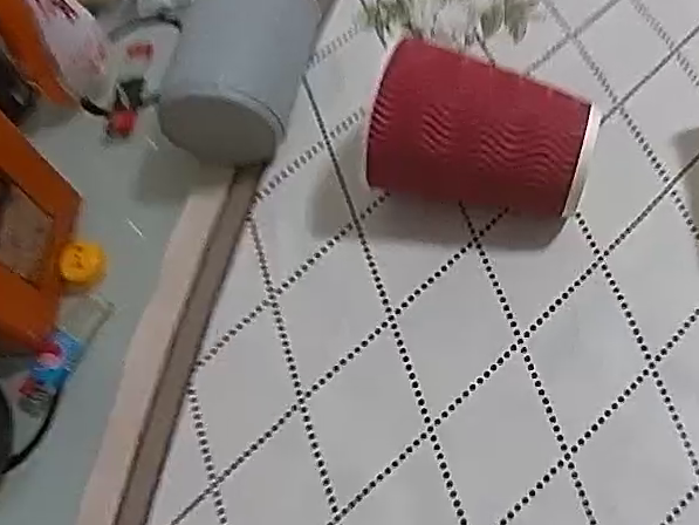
If the image's left-right axis were reversed, which side of the red ribbed paper cup would the grey cylinder at 239,62 be on: left or right? Answer: Right.
If the robot visits the grey cylinder at 239,62 first and then the red ribbed paper cup, which way does it travel between them, right or left? Answer: Right.
